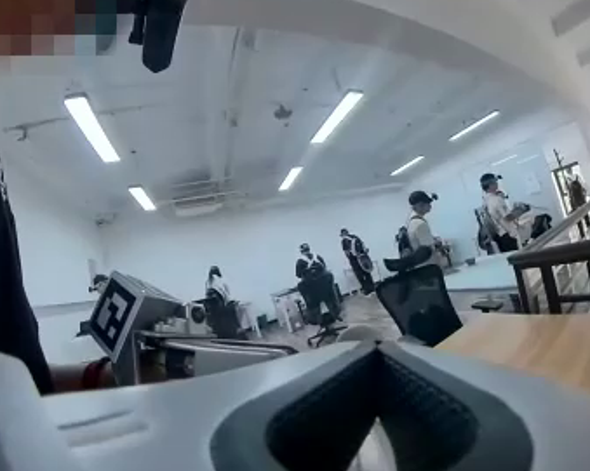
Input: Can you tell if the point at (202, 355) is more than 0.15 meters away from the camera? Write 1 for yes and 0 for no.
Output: 1
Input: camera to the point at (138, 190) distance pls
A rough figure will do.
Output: 3.8 meters
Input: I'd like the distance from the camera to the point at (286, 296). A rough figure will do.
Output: 5.2 meters
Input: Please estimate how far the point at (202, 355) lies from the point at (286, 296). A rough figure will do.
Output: 5.1 meters
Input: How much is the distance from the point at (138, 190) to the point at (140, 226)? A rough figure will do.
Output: 1.8 meters
